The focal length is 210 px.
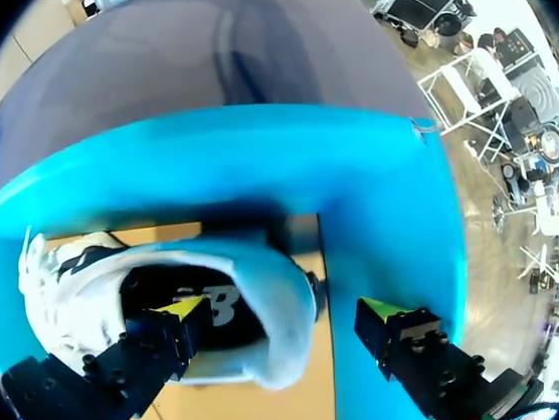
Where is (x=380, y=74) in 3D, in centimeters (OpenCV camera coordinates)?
(15.1, -20.9, 24.8)

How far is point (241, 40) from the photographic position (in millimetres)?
223

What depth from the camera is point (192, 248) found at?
9.2 centimetres

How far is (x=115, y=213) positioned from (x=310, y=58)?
0.279 meters

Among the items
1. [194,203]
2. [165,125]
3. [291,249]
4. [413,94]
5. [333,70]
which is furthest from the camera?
[413,94]

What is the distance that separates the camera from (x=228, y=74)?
209mm

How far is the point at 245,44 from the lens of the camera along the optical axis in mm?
222

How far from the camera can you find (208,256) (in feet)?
0.285

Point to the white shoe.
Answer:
(76, 294)

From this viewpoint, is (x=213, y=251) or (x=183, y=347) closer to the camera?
(x=183, y=347)

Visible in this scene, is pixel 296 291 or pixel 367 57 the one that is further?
pixel 367 57

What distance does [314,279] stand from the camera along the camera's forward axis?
179 mm

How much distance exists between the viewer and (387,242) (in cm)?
9.1

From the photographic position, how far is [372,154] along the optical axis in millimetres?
70

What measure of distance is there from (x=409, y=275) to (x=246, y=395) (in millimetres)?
195

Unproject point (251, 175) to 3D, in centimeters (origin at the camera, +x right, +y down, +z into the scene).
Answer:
(-1.1, -1.3, 8.2)

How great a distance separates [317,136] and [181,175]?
0.049m

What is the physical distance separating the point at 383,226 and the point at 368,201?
17 mm
